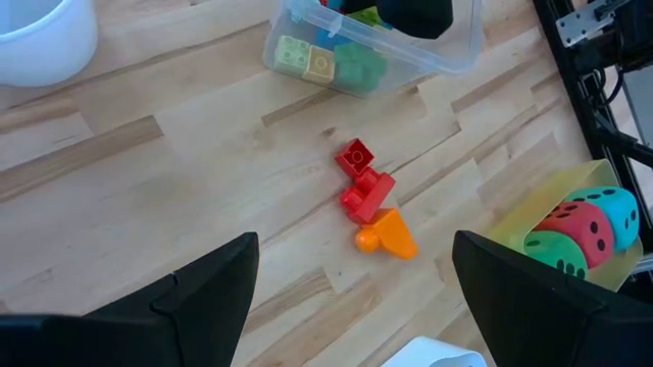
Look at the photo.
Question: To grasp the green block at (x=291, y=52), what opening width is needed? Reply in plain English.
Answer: In reality, the green block at (x=291, y=52) is 37 millimetres wide.

